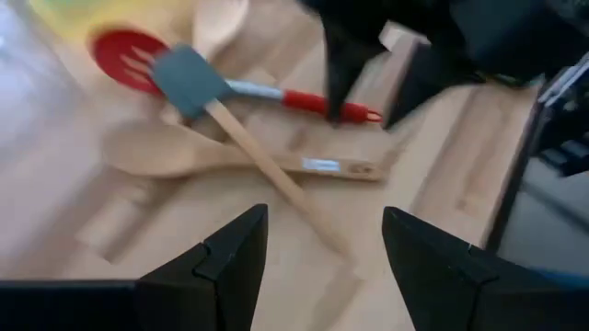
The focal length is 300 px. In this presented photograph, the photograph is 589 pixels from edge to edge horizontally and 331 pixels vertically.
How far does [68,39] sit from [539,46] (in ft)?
1.505

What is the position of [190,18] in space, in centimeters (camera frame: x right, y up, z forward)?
(-14.5, 20.4, 40.3)

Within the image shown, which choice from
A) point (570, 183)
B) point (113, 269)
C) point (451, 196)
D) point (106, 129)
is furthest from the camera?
point (570, 183)

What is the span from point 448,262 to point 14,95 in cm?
44.2

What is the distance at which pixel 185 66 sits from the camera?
33.8 cm

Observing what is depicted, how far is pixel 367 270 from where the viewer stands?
322 millimetres

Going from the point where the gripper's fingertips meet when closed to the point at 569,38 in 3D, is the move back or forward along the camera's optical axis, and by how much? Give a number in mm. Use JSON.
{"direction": "forward", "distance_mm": 24}

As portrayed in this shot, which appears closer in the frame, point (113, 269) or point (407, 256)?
point (407, 256)

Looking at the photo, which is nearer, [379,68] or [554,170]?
[379,68]

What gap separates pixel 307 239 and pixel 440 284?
0.854 ft

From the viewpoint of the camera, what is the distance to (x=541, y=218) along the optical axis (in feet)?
4.858

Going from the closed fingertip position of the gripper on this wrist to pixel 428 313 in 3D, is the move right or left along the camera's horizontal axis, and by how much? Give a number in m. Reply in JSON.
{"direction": "right", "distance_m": 0.023}

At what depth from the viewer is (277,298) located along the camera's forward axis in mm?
297

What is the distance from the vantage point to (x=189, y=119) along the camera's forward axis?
0.336 m

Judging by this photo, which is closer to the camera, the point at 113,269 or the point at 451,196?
the point at 113,269

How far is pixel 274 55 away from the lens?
0.405 metres

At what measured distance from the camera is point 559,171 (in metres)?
0.651

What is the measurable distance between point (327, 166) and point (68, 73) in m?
0.321

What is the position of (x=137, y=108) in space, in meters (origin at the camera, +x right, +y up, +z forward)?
(-0.185, 0.069, 0.343)

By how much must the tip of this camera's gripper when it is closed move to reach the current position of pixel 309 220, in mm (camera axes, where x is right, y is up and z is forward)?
(4, -39, 222)

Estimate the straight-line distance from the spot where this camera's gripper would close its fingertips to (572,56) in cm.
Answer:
14.9

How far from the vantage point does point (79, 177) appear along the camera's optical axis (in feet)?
1.002

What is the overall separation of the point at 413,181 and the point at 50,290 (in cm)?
38.0

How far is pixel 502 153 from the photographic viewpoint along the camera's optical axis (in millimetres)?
413

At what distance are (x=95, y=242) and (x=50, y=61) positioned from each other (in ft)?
0.742

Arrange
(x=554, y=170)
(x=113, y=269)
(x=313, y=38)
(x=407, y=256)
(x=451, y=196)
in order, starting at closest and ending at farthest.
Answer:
1. (x=407, y=256)
2. (x=113, y=269)
3. (x=451, y=196)
4. (x=313, y=38)
5. (x=554, y=170)

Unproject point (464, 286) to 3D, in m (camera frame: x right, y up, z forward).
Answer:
(0.034, -0.024, 0.061)
